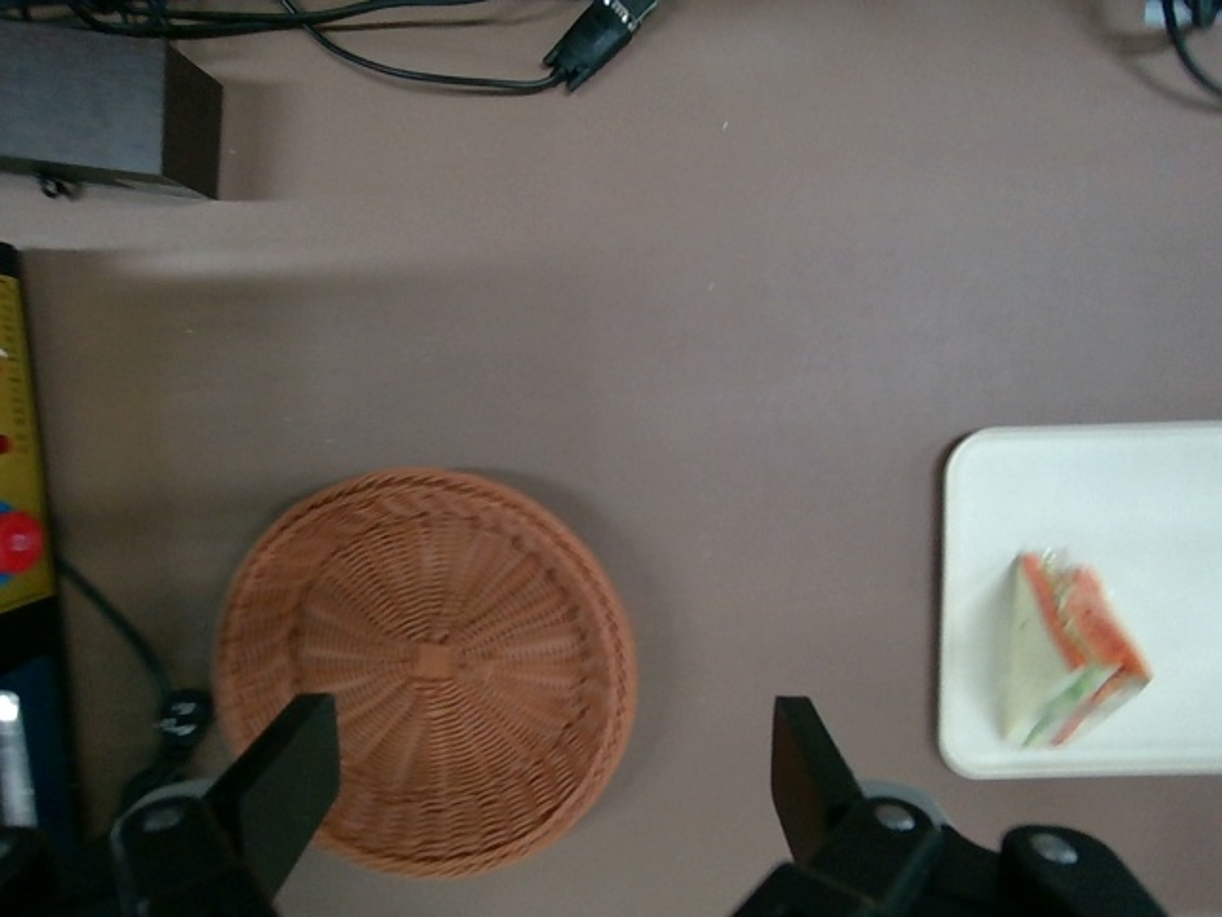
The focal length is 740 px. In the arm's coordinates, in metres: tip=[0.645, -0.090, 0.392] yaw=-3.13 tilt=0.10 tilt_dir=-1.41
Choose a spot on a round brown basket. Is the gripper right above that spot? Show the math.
Round brown basket: at (426, 597)
Where the gripper would land: (604, 504)
Error right in the picture ≈ -0.130 m
Error up in the picture ≈ -0.066 m
Picture right, in the arm's axes = (cos(yaw), sin(yaw)) = (cos(-3.13), sin(-3.13)) = (-1.000, -0.012)
Picture up, in the arm's axes = (-sin(yaw), cos(yaw)) = (0.012, -1.000)
Move = error right · picture right + error up · picture up = -0.130 · (-1.000, -0.012) + (-0.066) · (0.012, -1.000) = (0.129, 0.068) m
Target = tip + move = (0.645, -0.090) + (0.129, 0.068) = (0.774, -0.022) m
Length of the move = √(0.129² + 0.068²) = 0.146 m
Lined up (within 0.02 m)? 0.146 ≥ 0.02, so no
